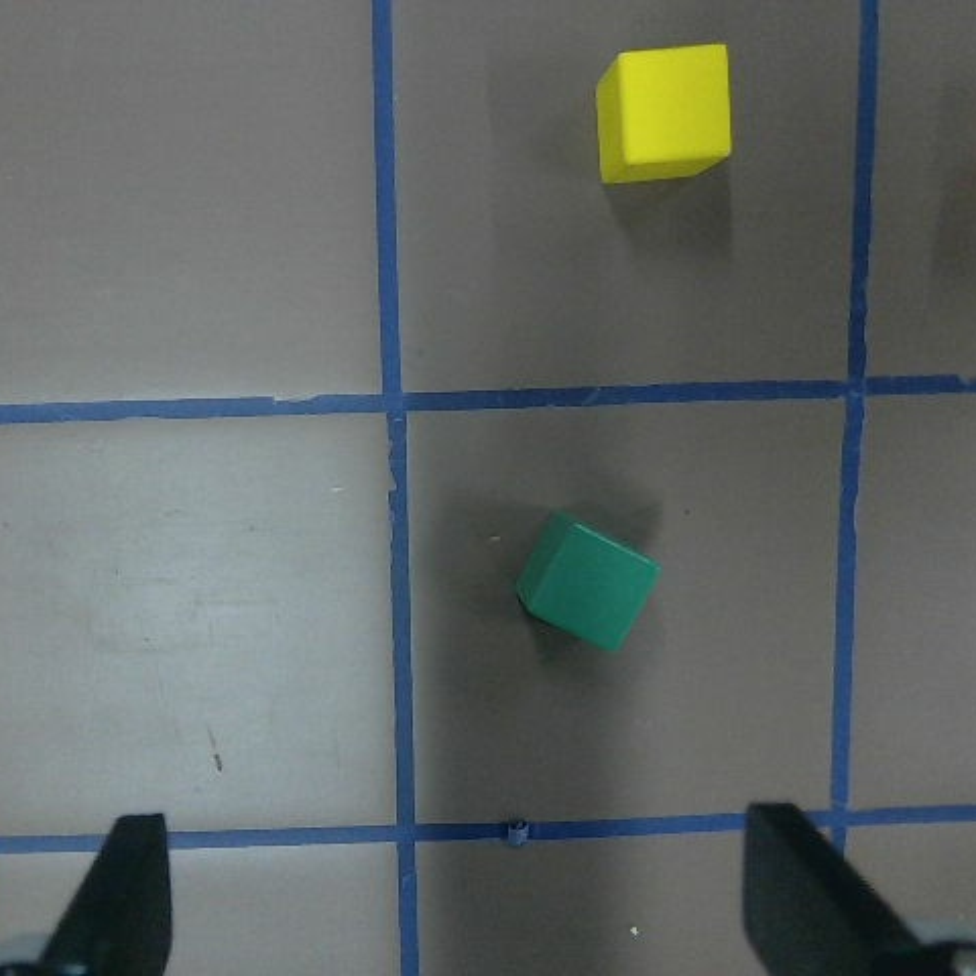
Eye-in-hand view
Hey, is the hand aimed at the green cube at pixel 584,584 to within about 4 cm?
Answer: No
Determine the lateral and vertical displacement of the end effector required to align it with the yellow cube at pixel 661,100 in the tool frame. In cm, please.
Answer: 11.5 cm to the right, 20.3 cm up
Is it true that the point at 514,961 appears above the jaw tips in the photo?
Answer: No
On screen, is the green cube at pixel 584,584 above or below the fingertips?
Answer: Above
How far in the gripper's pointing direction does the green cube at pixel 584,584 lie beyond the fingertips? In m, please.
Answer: 0.292 m
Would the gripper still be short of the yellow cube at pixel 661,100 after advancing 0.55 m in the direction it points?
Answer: No
